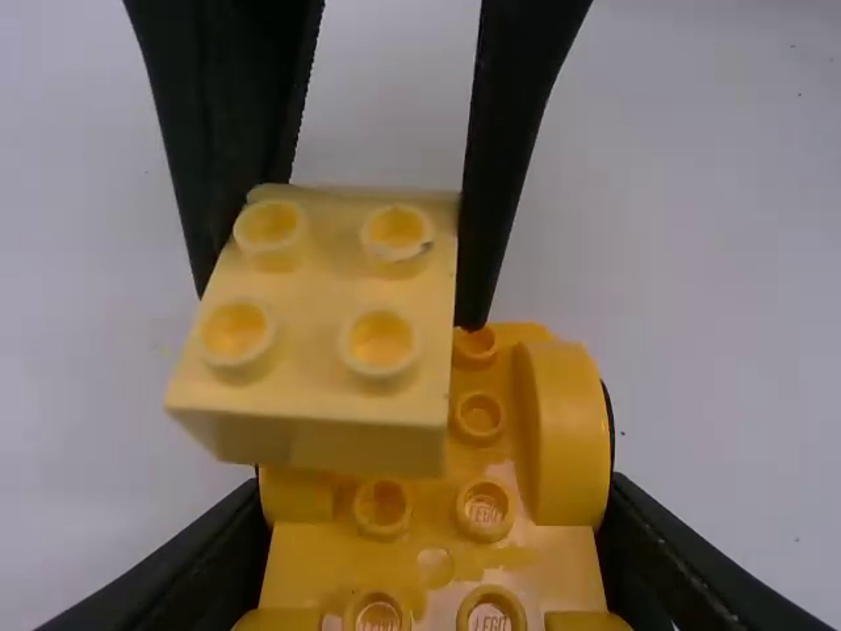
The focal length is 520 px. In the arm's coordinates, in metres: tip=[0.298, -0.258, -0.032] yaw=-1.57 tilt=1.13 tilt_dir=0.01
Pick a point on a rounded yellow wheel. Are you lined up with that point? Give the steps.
Rounded yellow wheel: at (568, 435)
Going straight down, the gripper lands at: (434, 506)
Gap right in the image: about 0.021 m
Gap up in the image: about 0.003 m
Image right, in the arm's axes = (cos(yaw), sin(yaw)) = (cos(-1.57), sin(-1.57)) = (0.001, -1.000)
Image up, in the arm's axes = (-sin(yaw), cos(yaw)) = (1.000, 0.001)
Move = gap right * image right + gap up * image up = 0.021 * (0.001, -1.000) + 0.003 * (1.000, 0.001) = (0.003, -0.021) m
Goal = tip + move = (0.298, -0.258) + (0.003, -0.021) = (0.301, -0.279) m
Distance to move = sqrt(0.003^2 + (-0.021)^2) = 0.021 m
Lined up (within 0.02 m)? 0.021 >= 0.02, so no
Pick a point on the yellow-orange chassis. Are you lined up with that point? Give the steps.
Yellow-orange chassis: at (434, 567)
Going straight down, the gripper lands at: (434, 506)
Gap right in the image: about 0.000 m
Gap up in the image: about -0.014 m
Image right, in the arm's axes = (cos(yaw), sin(yaw)) = (cos(-1.57), sin(-1.57)) = (0.001, -1.000)
Image up, in the arm's axes = (-sin(yaw), cos(yaw)) = (1.000, 0.001)
Move = gap right * image right + gap up * image up = 0.000 * (0.001, -1.000) + (-0.014) * (1.000, 0.001) = (-0.014, 0.000) m
Goal = tip + move = (0.298, -0.258) + (-0.014, 0.000) = (0.284, -0.258) m
Distance to move = sqrt((-0.014)^2 + 0.000^2) = 0.014 m
Lined up (within 0.02 m)? 0.014 < 0.02, so yes
